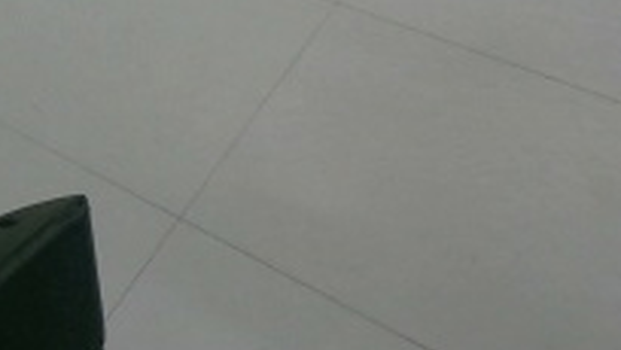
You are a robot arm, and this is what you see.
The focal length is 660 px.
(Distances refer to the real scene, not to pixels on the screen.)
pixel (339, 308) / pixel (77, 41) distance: 0.142 m
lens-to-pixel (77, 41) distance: 0.247 m
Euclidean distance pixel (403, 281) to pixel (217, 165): 0.070 m
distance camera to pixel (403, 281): 0.181 m
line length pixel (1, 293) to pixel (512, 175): 0.150 m
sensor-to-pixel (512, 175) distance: 0.190 m
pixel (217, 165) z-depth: 0.210 m
